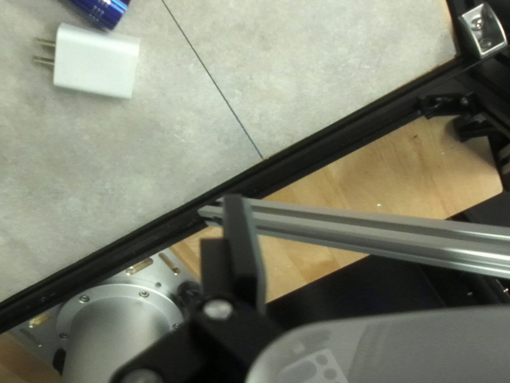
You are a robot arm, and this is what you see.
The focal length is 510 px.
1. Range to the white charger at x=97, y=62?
approx. 0.325 m
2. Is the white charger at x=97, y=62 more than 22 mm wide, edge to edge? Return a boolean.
true
